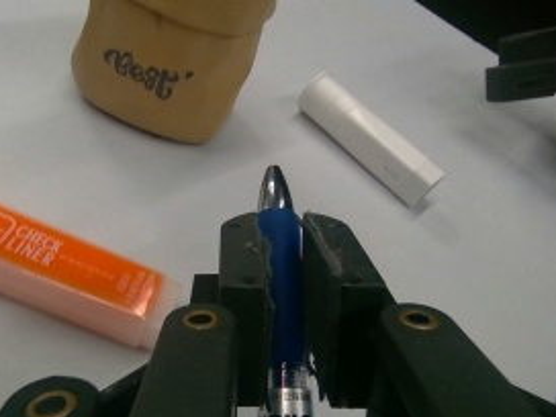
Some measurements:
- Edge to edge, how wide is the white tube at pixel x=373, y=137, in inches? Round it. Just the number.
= 1
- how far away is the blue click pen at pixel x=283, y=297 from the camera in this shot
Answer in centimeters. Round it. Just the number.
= 10
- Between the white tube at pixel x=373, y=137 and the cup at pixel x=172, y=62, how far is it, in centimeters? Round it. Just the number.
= 12
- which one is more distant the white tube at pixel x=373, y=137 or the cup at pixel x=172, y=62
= white tube
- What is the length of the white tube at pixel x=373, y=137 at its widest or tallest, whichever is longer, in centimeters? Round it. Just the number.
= 9
